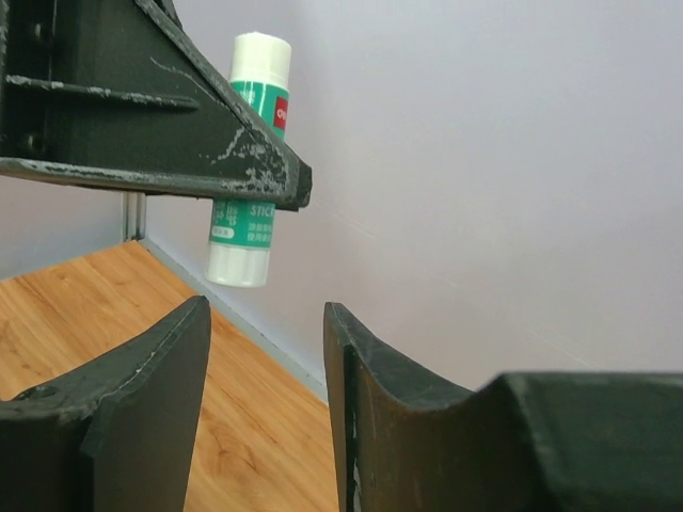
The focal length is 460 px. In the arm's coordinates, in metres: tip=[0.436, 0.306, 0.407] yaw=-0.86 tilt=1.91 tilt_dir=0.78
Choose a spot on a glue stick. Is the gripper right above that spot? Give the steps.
Glue stick: pixel (260, 58)
Spot straight below the gripper: (265, 308)
Offset right in the image ≈ -0.015 m
Offset up in the image ≈ 0.021 m
Image right, in the arm's axes = (cos(yaw), sin(yaw)) = (cos(-0.86), sin(-0.86)) = (0.652, -0.758)
Image up, in the arm's axes = (-sin(yaw), cos(yaw)) = (0.758, 0.652)
Move = offset right * image right + offset up * image up = -0.015 * (0.652, -0.758) + 0.021 * (0.758, 0.652) = (0.006, 0.025) m
Target = tip + move = (0.436, 0.306) + (0.006, 0.025) = (0.442, 0.331) m
Length of the move = sqrt(0.006^2 + 0.025^2) = 0.026 m
Lined up (within 0.02 m)? 0.026 >= 0.02, so no
